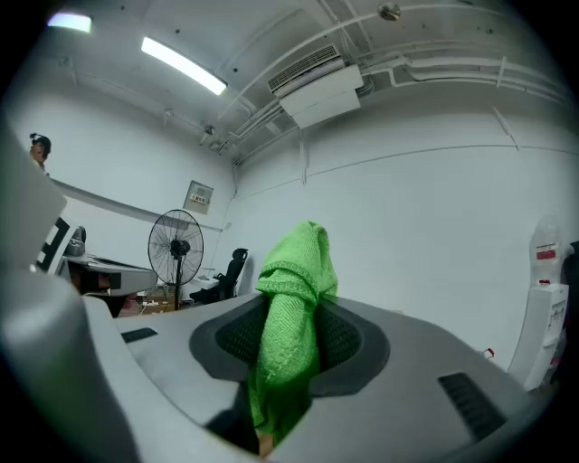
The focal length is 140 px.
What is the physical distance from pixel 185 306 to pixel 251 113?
3.271m

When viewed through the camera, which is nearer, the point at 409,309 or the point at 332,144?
the point at 409,309

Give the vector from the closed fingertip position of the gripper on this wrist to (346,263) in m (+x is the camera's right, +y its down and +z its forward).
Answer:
(0.504, 0.276, 1.060)

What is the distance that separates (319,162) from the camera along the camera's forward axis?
1.613 m

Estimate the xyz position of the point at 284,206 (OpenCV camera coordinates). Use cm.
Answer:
(-9.5, -27.2, 180.0)

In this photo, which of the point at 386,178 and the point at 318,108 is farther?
the point at 318,108

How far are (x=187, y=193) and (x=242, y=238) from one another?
130.0 centimetres

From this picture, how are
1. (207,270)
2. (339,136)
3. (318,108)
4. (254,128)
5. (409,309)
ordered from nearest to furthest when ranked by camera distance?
(409,309) → (318,108) → (339,136) → (254,128) → (207,270)

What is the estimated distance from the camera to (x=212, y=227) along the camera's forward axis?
2.424 m

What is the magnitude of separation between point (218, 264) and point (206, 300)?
996 mm

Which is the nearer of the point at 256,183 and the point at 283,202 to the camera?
the point at 283,202

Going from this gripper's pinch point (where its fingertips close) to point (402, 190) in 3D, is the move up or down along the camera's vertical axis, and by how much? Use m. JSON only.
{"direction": "up", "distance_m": 0.375}

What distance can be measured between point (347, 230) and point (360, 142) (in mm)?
1029

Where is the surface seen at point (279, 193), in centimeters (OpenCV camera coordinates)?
(-18.0, -47.4, 192.5)

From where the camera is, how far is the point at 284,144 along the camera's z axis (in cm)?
210.6

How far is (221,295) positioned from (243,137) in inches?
99.90

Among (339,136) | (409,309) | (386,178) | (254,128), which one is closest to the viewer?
(409,309)

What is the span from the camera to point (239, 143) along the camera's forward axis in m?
2.254

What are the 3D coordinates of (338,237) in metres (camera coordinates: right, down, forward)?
(0.449, 0.098, 1.272)

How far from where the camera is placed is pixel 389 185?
1.068m

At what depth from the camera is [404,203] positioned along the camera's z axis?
0.964 meters

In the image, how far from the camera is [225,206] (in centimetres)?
264.0

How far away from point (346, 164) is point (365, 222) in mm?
696

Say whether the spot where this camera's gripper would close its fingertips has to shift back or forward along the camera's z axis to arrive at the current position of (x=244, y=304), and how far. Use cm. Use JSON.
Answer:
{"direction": "back", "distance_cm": 3.3}

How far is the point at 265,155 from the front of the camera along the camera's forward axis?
2.371 m

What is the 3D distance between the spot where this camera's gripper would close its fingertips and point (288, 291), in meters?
0.036

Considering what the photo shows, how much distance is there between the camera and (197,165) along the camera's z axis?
7.176 feet
